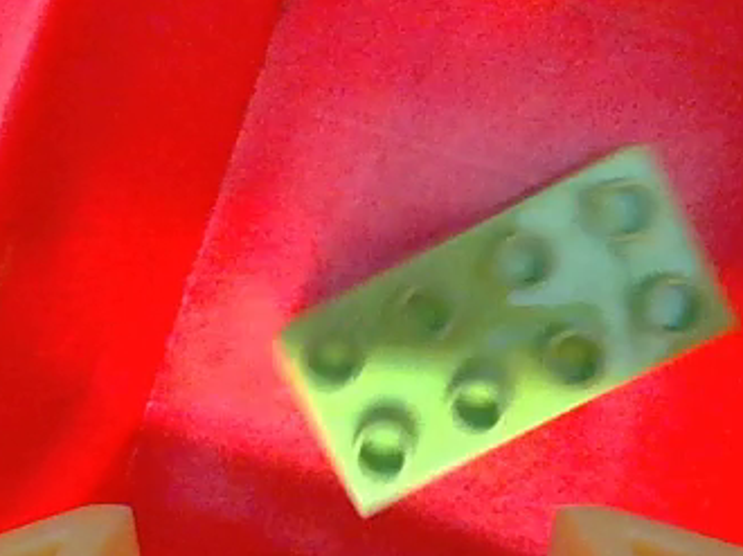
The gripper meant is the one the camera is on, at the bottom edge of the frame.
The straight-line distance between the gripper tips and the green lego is 2 inches.
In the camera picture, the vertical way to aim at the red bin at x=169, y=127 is up.
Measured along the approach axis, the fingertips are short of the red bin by 2 inches.
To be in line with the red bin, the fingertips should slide 1 inch left.
